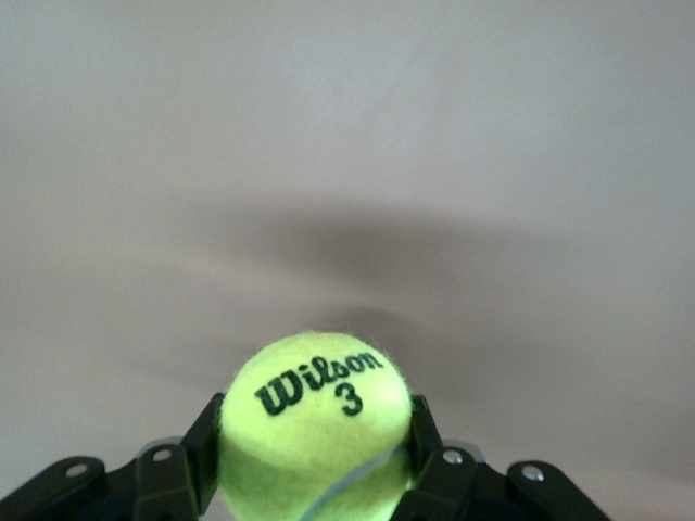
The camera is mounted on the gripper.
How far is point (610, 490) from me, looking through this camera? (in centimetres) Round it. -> 24 centimeters
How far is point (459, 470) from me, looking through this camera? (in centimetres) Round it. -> 11 centimeters
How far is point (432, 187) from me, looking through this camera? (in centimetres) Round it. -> 21 centimeters
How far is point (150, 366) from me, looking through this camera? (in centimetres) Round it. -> 25 centimeters
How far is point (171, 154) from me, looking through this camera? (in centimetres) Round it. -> 22 centimeters
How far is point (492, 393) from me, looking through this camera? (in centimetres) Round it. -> 23 centimeters
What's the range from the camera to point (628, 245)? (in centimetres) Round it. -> 21 centimeters
